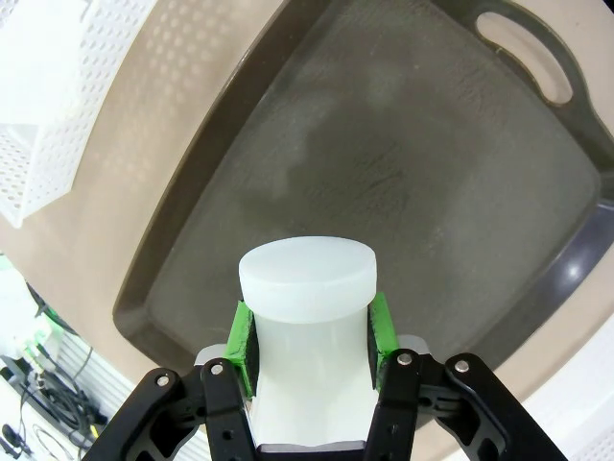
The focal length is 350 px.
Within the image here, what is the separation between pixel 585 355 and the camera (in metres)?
0.251

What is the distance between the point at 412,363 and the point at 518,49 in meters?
0.214

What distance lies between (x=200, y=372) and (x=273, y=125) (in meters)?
0.173

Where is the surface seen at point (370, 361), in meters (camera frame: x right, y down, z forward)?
(0.024, 0.046, 0.126)

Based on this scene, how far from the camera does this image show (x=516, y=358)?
0.869 feet

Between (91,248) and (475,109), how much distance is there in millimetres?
346

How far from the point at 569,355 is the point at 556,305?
9.7cm

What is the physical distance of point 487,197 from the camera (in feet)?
0.722

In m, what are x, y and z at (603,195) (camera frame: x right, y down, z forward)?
(0.230, -0.035, 0.198)

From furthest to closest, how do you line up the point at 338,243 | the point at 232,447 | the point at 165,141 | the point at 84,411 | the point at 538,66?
the point at 84,411, the point at 165,141, the point at 538,66, the point at 338,243, the point at 232,447

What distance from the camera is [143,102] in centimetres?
23.7

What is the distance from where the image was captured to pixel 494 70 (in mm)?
189

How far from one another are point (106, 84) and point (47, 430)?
0.911 meters

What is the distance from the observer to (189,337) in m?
0.305

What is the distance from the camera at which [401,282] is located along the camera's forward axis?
9.94 inches

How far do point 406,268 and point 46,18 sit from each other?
0.332 m

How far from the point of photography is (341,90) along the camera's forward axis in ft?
0.698

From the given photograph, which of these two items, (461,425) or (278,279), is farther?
(278,279)

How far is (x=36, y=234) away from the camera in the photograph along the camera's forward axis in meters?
0.303

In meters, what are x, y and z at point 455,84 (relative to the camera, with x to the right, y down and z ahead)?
(0.097, -0.101, 0.198)

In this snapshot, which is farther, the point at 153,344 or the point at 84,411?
the point at 84,411

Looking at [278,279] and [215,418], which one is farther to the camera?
[278,279]

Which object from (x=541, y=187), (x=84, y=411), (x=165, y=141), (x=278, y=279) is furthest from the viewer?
(x=84, y=411)
